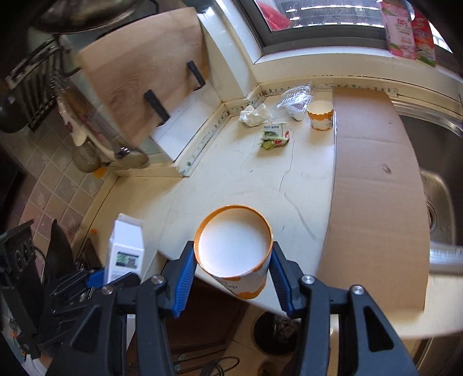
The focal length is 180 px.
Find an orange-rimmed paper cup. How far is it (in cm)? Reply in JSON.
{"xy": [233, 246], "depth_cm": 10.6}
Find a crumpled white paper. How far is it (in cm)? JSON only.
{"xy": [253, 115], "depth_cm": 39.0}
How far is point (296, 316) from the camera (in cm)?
6.3
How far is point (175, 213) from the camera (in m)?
0.368
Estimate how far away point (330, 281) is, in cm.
16.8
